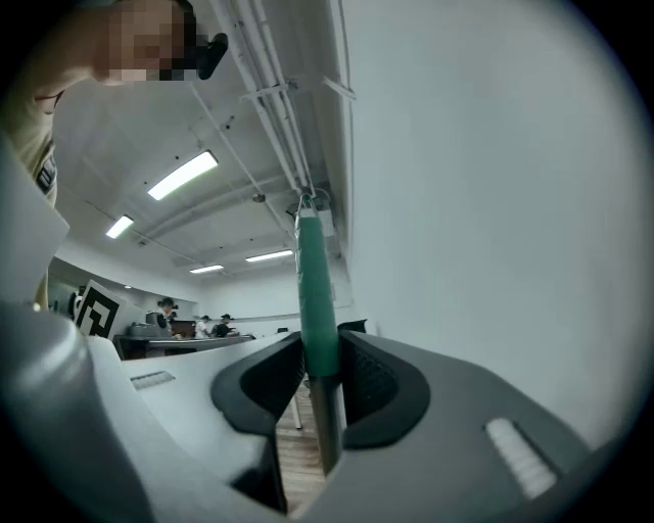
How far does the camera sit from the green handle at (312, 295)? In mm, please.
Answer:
About 99 mm.
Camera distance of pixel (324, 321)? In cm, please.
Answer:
About 9.6 cm from the camera.
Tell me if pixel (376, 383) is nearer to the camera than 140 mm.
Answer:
yep
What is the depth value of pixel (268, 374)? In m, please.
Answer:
About 0.065 m.
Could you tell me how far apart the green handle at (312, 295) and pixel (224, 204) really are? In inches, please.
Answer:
About 123.2 in.
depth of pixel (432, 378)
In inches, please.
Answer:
It's 1.8 in away.
